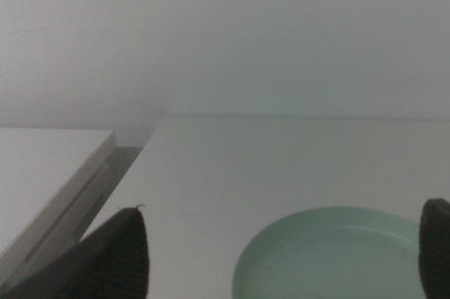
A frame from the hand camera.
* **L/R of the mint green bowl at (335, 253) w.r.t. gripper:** right
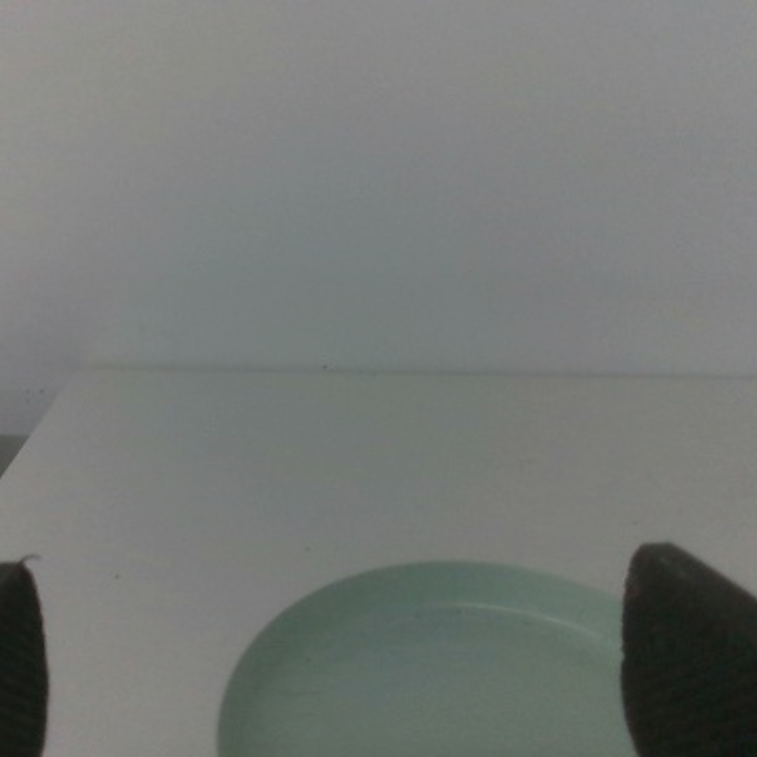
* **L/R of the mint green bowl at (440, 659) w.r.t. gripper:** right
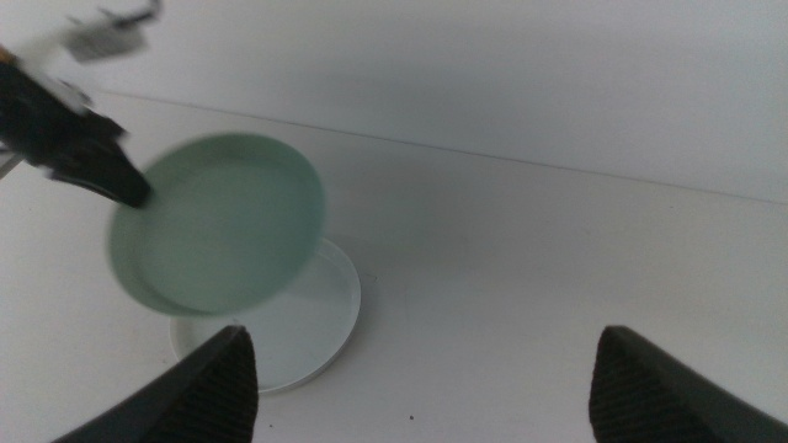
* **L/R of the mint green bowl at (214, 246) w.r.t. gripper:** left
